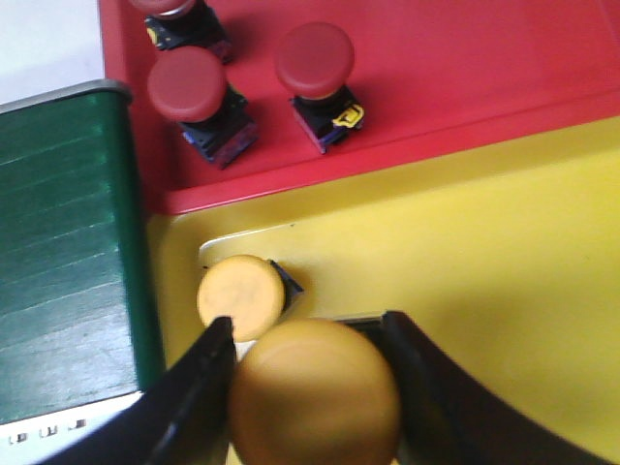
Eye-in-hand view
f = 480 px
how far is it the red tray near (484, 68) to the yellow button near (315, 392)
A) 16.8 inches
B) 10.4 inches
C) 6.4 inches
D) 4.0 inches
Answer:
B) 10.4 inches
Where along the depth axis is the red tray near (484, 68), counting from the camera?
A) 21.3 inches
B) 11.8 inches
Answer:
B) 11.8 inches
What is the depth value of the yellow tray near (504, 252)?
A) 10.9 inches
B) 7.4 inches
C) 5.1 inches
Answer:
A) 10.9 inches
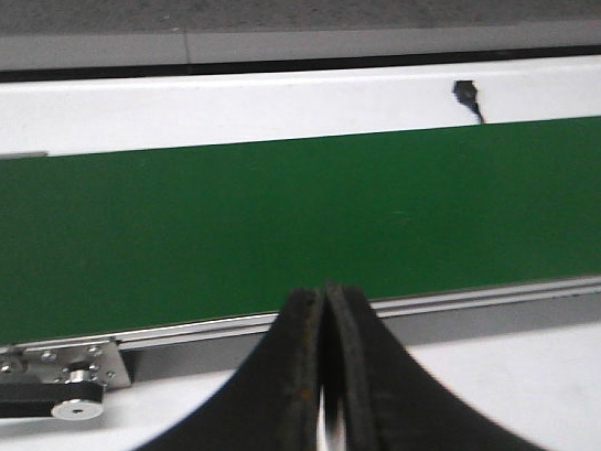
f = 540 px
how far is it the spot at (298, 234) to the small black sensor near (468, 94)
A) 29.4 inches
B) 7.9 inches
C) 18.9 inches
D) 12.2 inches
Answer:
D) 12.2 inches
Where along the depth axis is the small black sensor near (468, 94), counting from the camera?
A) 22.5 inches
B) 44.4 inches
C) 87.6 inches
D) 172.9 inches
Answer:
A) 22.5 inches
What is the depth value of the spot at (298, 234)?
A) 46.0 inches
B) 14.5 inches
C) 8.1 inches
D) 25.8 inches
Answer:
B) 14.5 inches
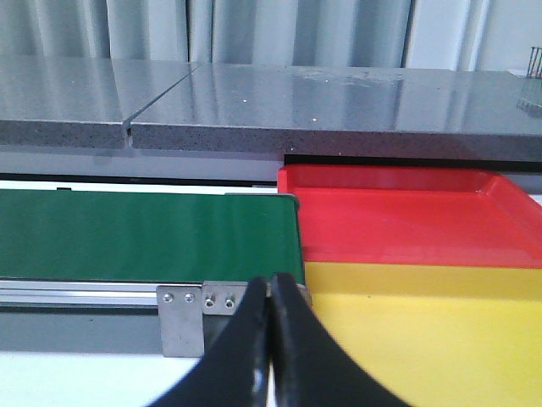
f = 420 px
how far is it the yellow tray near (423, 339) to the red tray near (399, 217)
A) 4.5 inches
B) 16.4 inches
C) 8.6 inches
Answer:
C) 8.6 inches
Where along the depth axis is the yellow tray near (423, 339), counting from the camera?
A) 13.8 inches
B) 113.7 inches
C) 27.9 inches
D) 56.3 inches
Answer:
A) 13.8 inches
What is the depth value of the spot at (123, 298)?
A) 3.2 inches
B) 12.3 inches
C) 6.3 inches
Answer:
B) 12.3 inches
